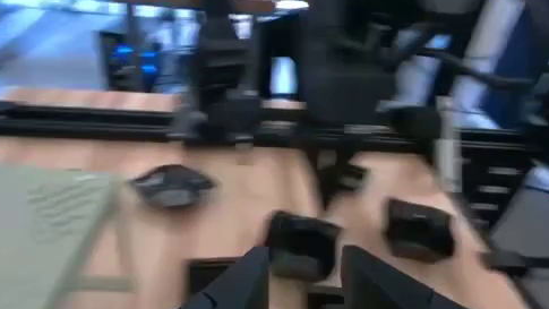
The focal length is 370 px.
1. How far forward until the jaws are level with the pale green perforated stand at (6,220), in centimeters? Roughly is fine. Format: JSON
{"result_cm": 13}
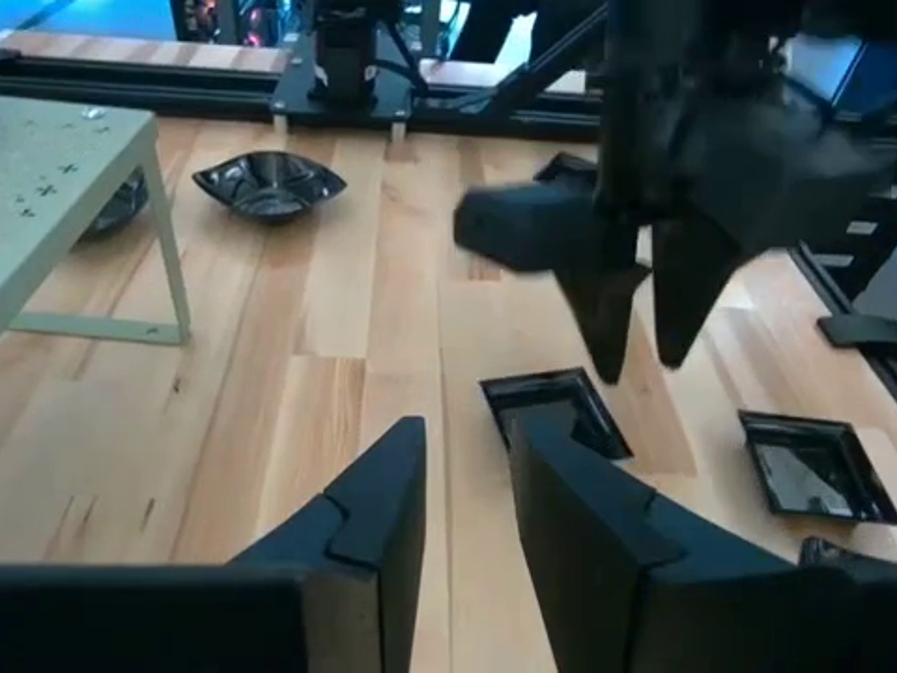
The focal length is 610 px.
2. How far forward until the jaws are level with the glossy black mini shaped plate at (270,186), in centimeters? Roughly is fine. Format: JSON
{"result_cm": 37}
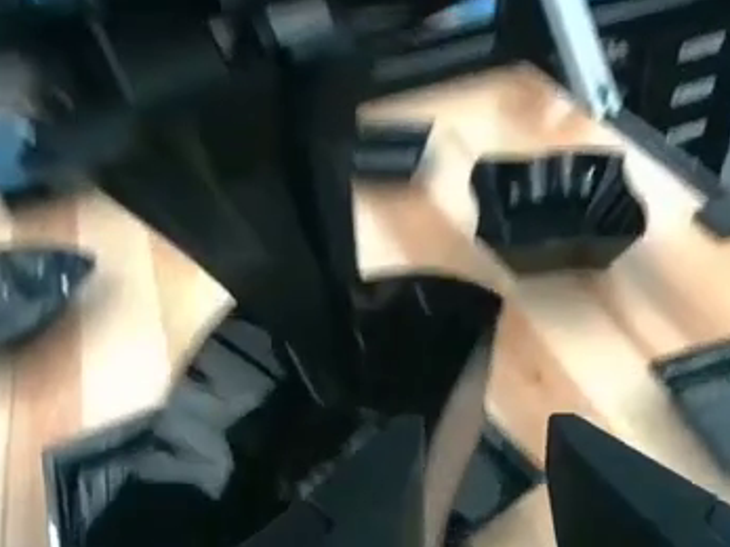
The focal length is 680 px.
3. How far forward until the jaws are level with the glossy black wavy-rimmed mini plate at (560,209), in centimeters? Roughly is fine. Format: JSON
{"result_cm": 27}
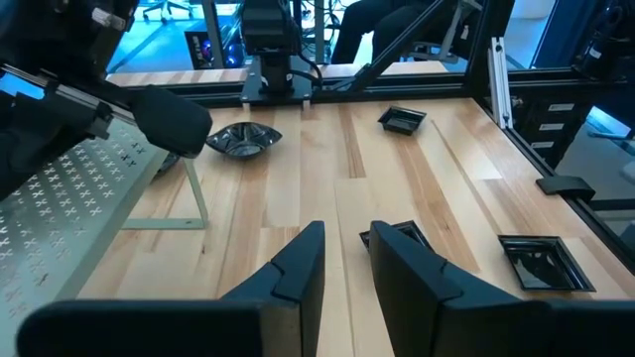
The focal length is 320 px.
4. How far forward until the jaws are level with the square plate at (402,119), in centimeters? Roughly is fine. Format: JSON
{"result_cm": 43}
